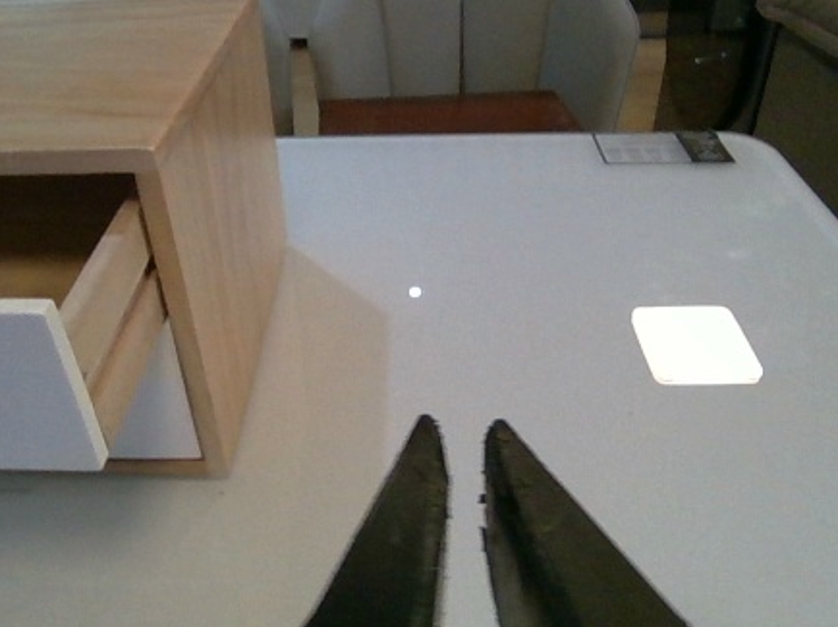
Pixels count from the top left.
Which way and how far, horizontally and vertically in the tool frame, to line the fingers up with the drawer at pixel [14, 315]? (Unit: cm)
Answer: Left: 13.4 centimeters / down: 7.0 centimeters
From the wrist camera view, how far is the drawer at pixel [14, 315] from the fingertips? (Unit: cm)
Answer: Around 20.3 centimeters
